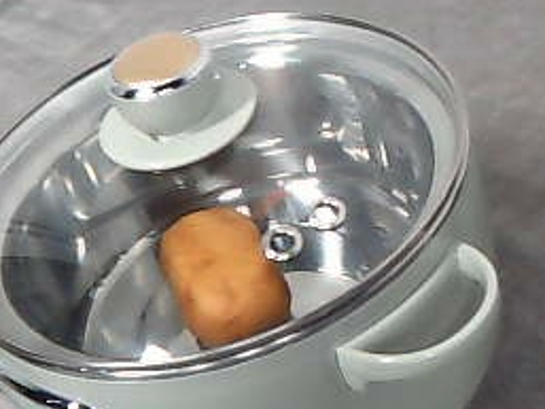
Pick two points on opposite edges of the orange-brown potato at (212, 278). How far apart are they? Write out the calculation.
Physical size ≈ 4.6 cm
Opposite edges: (176, 294), (263, 256)
Size in the image = √((263 - 176)² + (294 - 256)²) = 95 px
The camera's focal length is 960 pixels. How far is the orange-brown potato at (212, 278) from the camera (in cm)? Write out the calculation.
Distance from the camera = focal length × physical size / size in the image = 960 × 4.6 / 95 = 46.5 cm
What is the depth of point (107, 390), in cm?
36.9
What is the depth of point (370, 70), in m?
0.470
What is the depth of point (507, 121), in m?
0.625
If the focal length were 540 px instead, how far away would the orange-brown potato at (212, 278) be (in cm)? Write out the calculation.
Distance from the camera = focal length × physical size / size in the image = 540 × 4.6 / 95 = 26.1 cm
